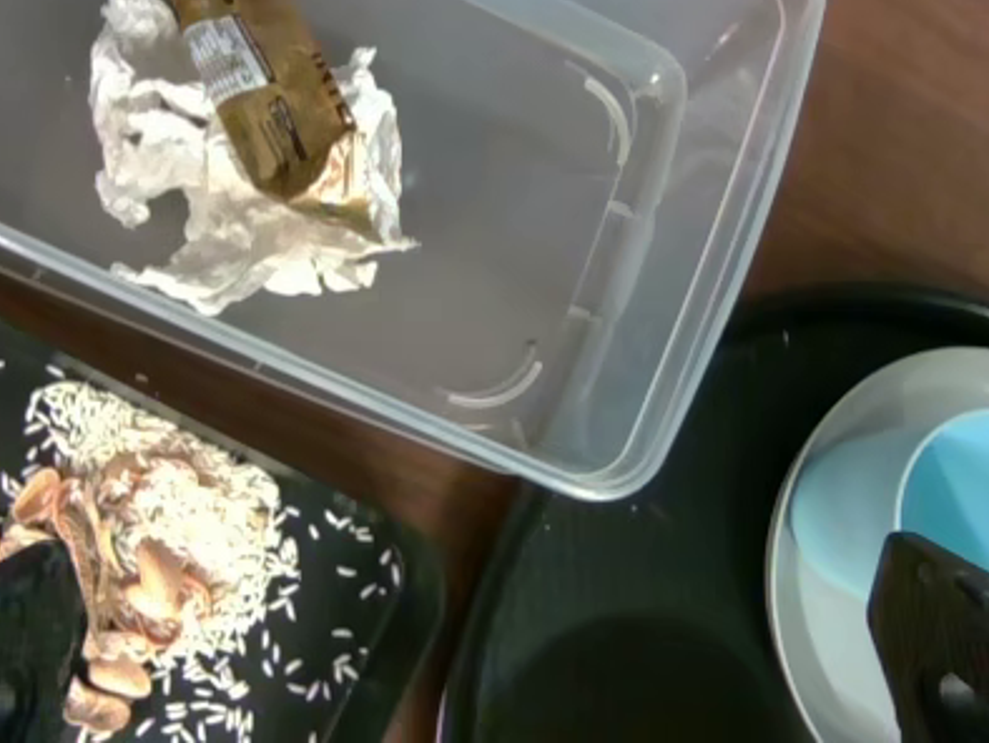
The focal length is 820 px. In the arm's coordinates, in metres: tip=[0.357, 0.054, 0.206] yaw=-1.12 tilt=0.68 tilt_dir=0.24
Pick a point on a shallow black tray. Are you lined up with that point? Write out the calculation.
Shallow black tray: pixel (618, 651)
Spot straight below the gripper: (383, 501)
Offset right in the image ≈ 0.091 m
Offset up in the image ≈ -0.055 m
Image right, in the arm's axes = (cos(yaw), sin(yaw)) = (cos(-1.12), sin(-1.12)) = (0.436, -0.900)
Image up, in the arm's axes = (-sin(yaw), cos(yaw)) = (0.900, 0.436)
Move = offset right · image right + offset up · image up = 0.091 · (0.436, -0.900) + (-0.055) · (0.900, 0.436) = (-0.010, -0.106) m
Goal = tip + move = (0.357, 0.054) + (-0.010, -0.106) = (0.347, -0.052) m
Length of the move = √((-0.010)² + (-0.106)²) = 0.106 m
Lined up (within 0.02 m)? 0.106 ≥ 0.02, so no
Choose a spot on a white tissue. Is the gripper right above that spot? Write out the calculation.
White tissue: pixel (262, 244)
Spot straight below the gripper: (383, 501)
Offset right in the image ≈ -0.044 m
Offset up in the image ≈ 0.083 m
Image right, in the arm's axes = (cos(yaw), sin(yaw)) = (cos(-1.12), sin(-1.12)) = (0.436, -0.900)
Image up, in the arm's axes = (-sin(yaw), cos(yaw)) = (0.900, 0.436)
Move = offset right · image right + offset up · image up = -0.044 · (0.436, -0.900) + 0.083 · (0.900, 0.436) = (0.056, 0.076) m
Goal = tip + move = (0.357, 0.054) + (0.056, 0.076) = (0.413, 0.130) m
Length of the move = √(0.056² + 0.076²) = 0.094 m
Lined up (within 0.02 m)? 0.094 ≥ 0.02, so no
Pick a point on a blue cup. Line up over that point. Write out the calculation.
Blue cup: pixel (987, 483)
Spot straight below the gripper: (383, 501)
Offset right in the image ≈ 0.207 m
Offset up in the image ≈ 0.008 m
Image right, in the arm's axes = (cos(yaw), sin(yaw)) = (cos(-1.12), sin(-1.12)) = (0.436, -0.900)
Image up, in the arm's axes = (-sin(yaw), cos(yaw)) = (0.900, 0.436)
Move = offset right · image right + offset up · image up = 0.207 · (0.436, -0.900) + 0.008 · (0.900, 0.436) = (0.097, -0.183) m
Goal = tip + move = (0.357, 0.054) + (0.097, -0.183) = (0.454, -0.129) m
Length of the move = √(0.097² + (-0.183)²) = 0.207 m
Lined up before the move (within 0.02 m)? 0.207 ≥ 0.02, so no
